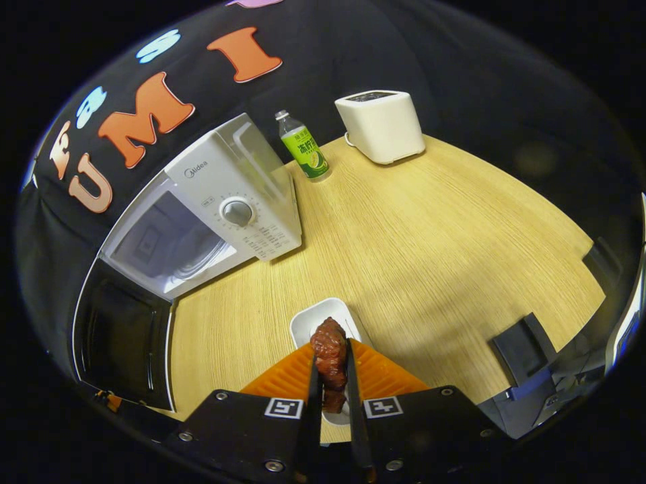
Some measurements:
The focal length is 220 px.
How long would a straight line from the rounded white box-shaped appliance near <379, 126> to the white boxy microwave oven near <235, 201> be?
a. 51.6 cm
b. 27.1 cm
b.
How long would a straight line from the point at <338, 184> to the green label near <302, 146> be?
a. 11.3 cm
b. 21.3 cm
a.
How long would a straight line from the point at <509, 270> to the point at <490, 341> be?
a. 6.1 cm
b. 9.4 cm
b.
